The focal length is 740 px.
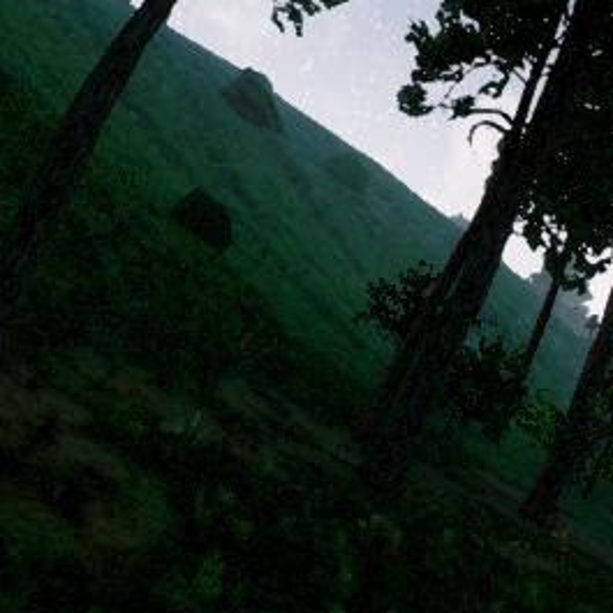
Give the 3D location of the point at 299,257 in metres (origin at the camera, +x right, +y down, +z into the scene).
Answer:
(-1.05, -4.68, 69.55)

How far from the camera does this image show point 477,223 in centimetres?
2487

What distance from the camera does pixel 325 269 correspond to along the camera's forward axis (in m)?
72.7

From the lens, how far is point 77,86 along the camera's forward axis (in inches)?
2466

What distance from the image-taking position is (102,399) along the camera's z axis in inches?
502

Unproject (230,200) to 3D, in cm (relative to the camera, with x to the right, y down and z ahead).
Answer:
(-762, -1026, 6979)

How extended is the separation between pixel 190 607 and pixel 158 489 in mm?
3508

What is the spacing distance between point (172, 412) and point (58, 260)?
7604mm

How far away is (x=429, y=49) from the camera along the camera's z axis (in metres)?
22.9

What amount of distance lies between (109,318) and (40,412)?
29.4 ft

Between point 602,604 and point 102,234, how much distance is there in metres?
18.3

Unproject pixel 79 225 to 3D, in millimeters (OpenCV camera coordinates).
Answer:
(-7830, -2795, 24429)

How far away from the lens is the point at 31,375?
37.3 ft

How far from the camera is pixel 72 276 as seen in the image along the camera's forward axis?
64.7 ft

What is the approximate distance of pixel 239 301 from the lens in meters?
34.6

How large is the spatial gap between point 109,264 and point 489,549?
555 inches

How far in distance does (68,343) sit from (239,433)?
4.18 metres

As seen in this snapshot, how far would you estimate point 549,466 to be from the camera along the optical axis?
30169mm
